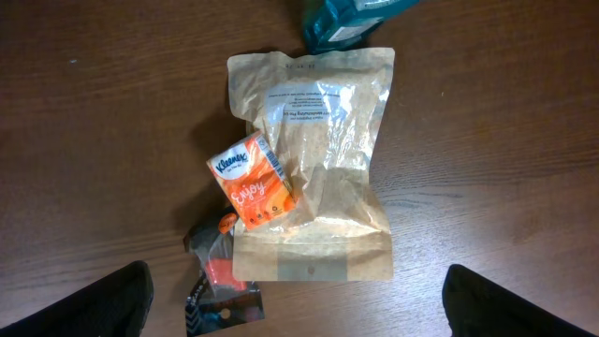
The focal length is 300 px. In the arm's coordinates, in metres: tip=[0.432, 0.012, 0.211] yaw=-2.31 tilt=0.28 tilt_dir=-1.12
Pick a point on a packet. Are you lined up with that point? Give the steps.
Packet: pixel (246, 168)
Going straight down, the gripper lands at: (276, 175)
Gap right in the picture: about -0.026 m
Gap up in the picture: about 0.006 m
Picture right, in the arm's axes = (cos(yaw), sin(yaw)) = (cos(-2.31), sin(-2.31)) = (-0.674, -0.739)
Picture up, in the arm's axes = (-sin(yaw), cos(yaw)) = (0.739, -0.674)
Move = gap right * picture right + gap up * picture up = -0.026 * (-0.674, -0.739) + 0.006 * (0.739, -0.674) = (0.022, 0.015) m
New position = tip + move = (0.432, 0.012) + (0.022, 0.015) = (0.454, 0.027) m
Length of the move = sqrt(0.022^2 + 0.015^2) = 0.027 m
Lined up (within 0.02 m)? 0.027 >= 0.02, so no
